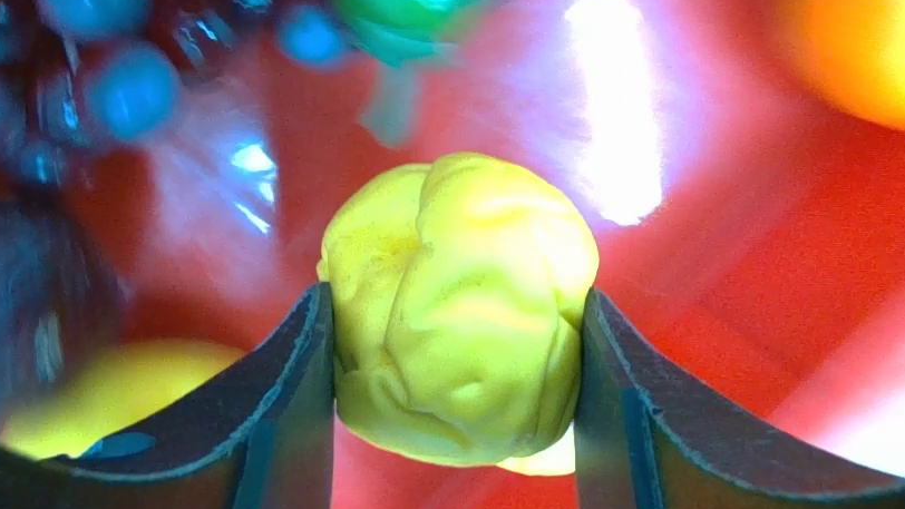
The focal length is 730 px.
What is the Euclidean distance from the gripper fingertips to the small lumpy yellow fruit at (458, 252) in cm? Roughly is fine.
Estimated at 3 cm.
